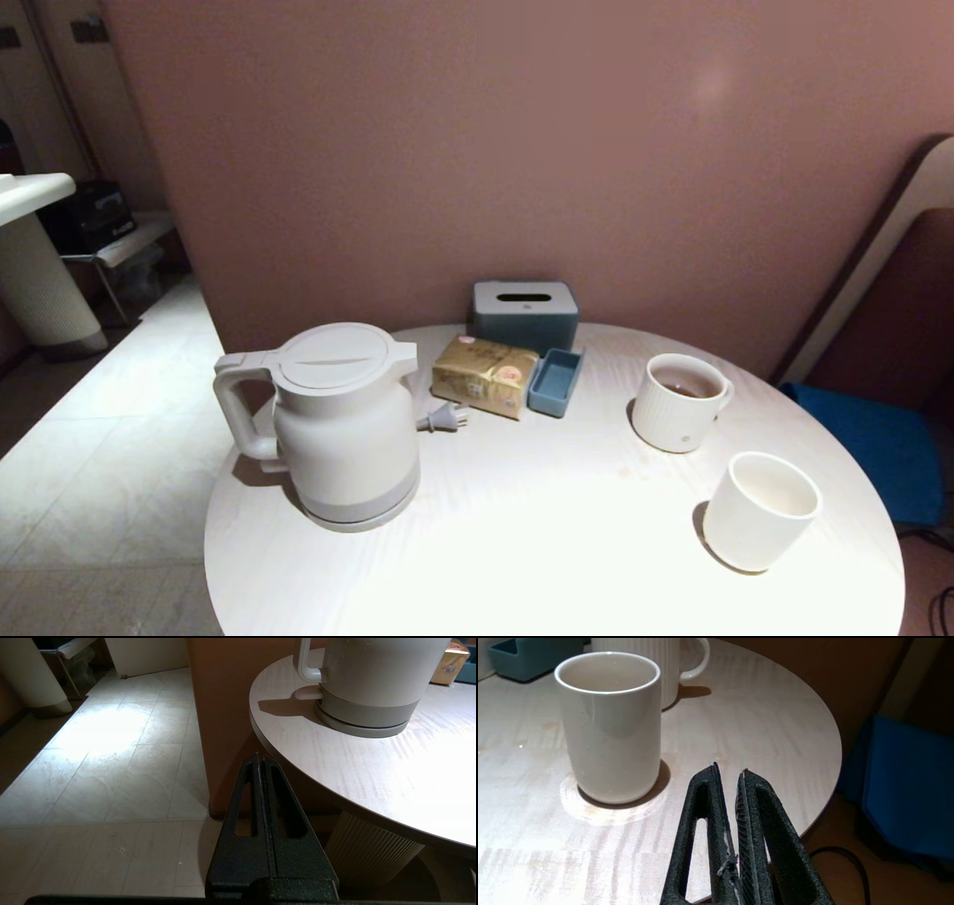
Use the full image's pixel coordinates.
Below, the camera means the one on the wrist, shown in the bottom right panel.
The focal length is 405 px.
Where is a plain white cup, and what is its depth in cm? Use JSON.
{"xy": [610, 726], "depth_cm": 26.6}
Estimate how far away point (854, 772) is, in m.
0.772
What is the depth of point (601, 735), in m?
0.270
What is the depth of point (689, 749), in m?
0.396
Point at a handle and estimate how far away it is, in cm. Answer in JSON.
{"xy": [706, 654], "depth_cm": 45.2}
